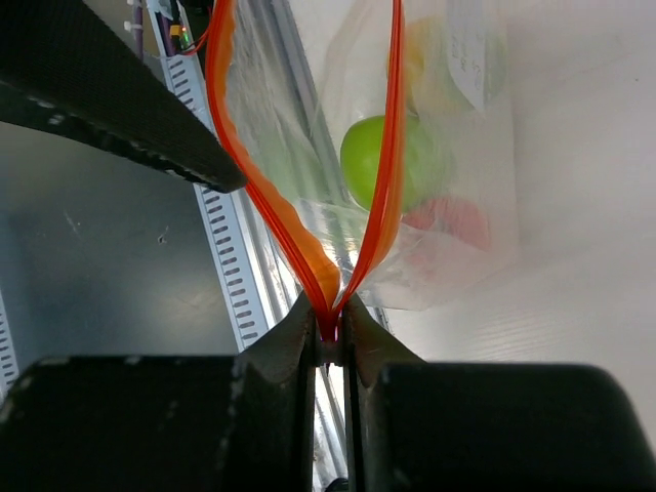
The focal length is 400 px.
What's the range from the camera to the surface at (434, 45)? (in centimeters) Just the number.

35.0

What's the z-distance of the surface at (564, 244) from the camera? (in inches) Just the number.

12.6

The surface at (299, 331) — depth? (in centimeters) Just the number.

10.8

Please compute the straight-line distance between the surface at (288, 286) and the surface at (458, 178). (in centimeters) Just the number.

19.1

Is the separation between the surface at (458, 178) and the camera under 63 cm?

yes

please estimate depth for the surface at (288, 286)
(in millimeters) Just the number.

403

